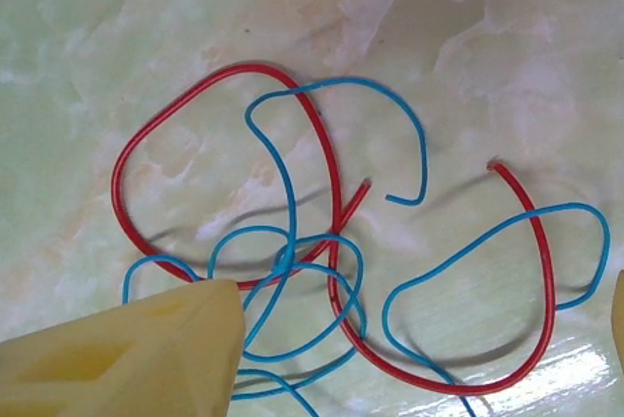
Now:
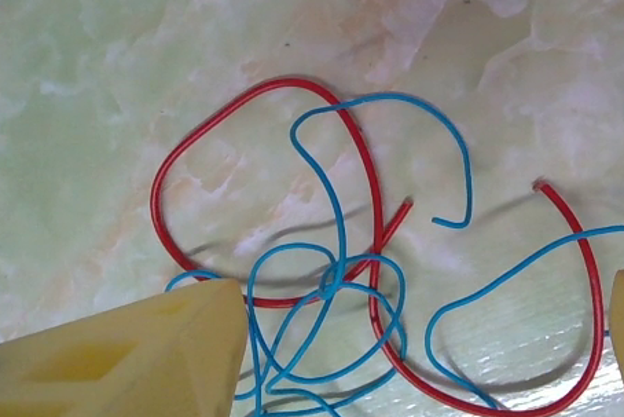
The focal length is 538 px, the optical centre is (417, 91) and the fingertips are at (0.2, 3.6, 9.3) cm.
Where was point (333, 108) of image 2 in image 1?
[291, 91]
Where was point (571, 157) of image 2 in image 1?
[523, 137]
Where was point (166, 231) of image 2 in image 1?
[128, 218]
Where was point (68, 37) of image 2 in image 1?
[26, 26]
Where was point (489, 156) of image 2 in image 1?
[446, 137]
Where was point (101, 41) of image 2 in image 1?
[60, 30]
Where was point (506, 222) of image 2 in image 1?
[462, 201]
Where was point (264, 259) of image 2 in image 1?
[224, 243]
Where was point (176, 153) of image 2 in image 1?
[136, 140]
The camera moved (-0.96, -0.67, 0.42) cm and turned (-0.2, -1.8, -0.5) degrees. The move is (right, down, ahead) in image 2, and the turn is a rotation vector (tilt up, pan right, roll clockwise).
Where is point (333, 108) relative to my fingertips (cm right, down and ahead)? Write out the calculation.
In image 1: (291, 91)
Lens distortion: small
With the camera's turn undone = (291, 91) rotated by (0.2, 1.8, 0.5) degrees = (309, 88)
Parallax in x = 309 - 333 = -24 px
Pixels from centre = 309 - 417 = -108 px
Depth = (focal length * move right - pixels from centre * move ahead) / parallax = (538 * (-0.96) - (-108) * 0.42) / (-24) = (-516.48 - (-45.36)) / (-24) = -471.12 / (-24) = 19.6 cm
Right of the camera = (x - centre x) * depth / focal length = (333 - 417) * 19.6 / 538 = -3.1 cm
Down from the camera = (y - centre y) * depth / focal length = (108 - 91) * 19.6 / 538 = 0.6 cm
Offset = (right, down, depth) - fingertips = (-3.1, 0.6, 19.6) - (0.2, 3.6, 9.3) = (-3.3, -3.0, 10.3) cm
If I closed now, would that point be between the fingertips? no
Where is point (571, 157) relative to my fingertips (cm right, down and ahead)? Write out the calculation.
In image 1: (523, 137)
Lens distortion: small
With the camera's turn undone = (523, 137) rotated by (0.2, 1.8, 0.5) degrees = (540, 136)
Parallax in x = 540 - 571 = -31 px
Pixels from centre = 540 - 417 = 123 px
Depth = (focal length * move right - pixels from centre * move ahead) / parallax = (538 * (-0.96) - 123 * 0.42) / (-31) = (-516.48 - 51.66) / (-31) = -568.14 / (-31) = 18.3 cm
Right of the camera = (x - centre x) * depth / focal length = (571 - 417) * 18.3 / 538 = 5.2 cm
Down from the camera = (y - centre y) * depth / focal length = (157 - 91) * 18.3 / 538 = 2.2 cm
Offset = (right, down, depth) - fingertips = (5.2, 2.2, 18.3) - (0.2, 3.6, 9.3) = (5.0, -1.4, 9.0) cm
If I closed now, would that point be between the fingertips? no
